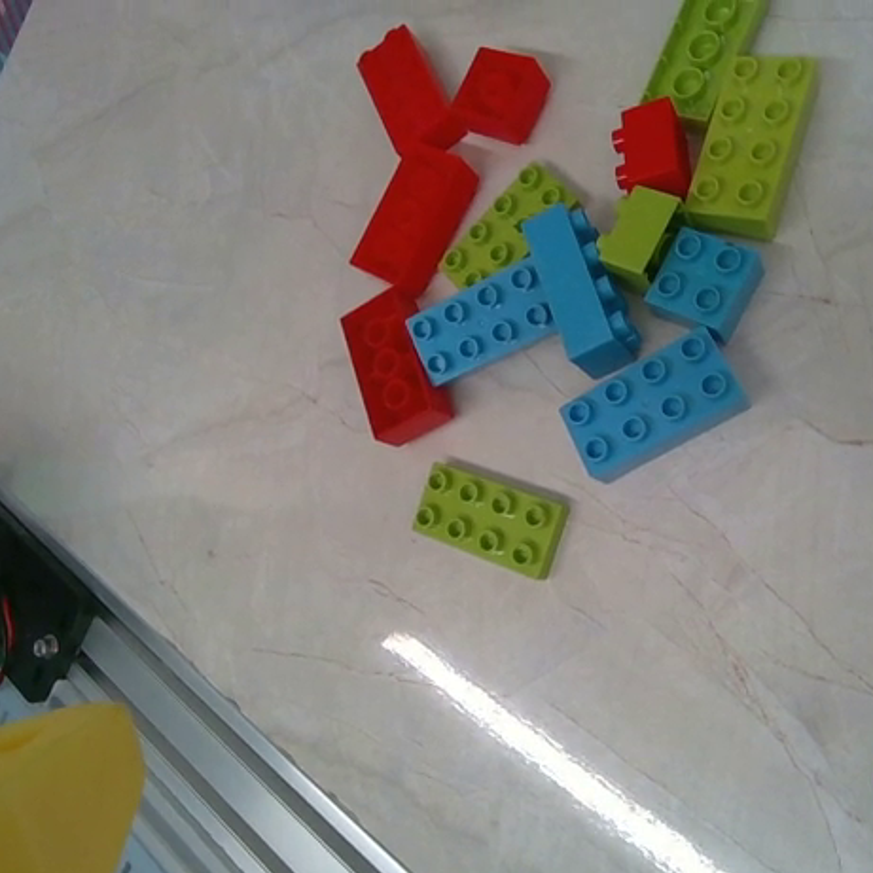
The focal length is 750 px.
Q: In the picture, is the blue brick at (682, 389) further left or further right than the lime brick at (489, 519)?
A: right
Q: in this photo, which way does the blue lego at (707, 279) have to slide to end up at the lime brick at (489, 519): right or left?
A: left
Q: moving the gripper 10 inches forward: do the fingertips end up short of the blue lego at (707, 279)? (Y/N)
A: N
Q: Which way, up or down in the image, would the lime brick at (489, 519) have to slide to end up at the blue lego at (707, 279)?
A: up
